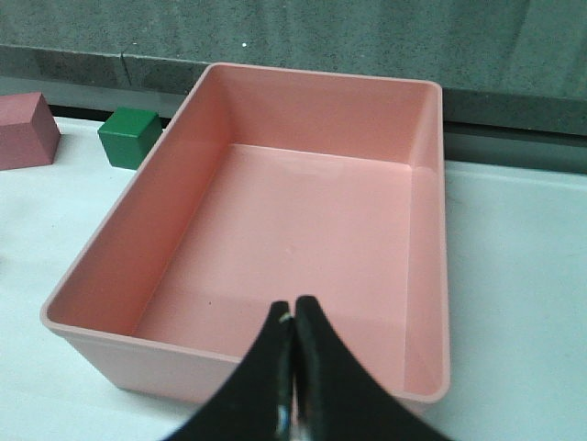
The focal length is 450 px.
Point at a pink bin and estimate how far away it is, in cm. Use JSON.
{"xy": [288, 184], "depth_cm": 49.4}
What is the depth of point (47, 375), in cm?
34.7
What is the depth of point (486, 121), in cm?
47.7
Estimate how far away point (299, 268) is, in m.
0.41
